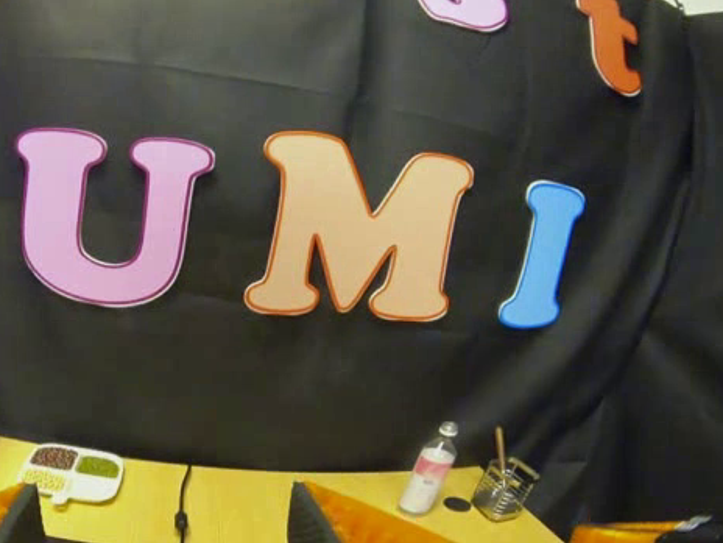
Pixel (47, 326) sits 0.617 meters from the camera.
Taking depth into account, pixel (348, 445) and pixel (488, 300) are 0.375 meters apart.
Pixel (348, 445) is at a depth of 0.835 meters.
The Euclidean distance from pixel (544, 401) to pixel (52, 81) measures 1.071 meters.
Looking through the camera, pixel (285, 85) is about 0.692 meters away.
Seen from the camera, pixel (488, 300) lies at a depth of 0.882 meters.
